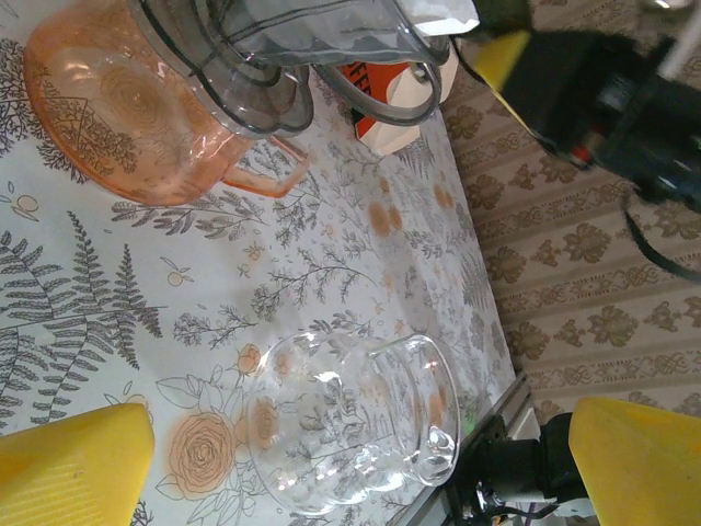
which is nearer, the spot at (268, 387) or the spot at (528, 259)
spot at (268, 387)
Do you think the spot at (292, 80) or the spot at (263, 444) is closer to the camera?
spot at (292, 80)
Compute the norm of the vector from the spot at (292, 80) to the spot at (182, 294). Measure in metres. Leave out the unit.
0.125
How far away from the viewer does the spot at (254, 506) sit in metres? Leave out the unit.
0.232
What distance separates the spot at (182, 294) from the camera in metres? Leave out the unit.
0.231
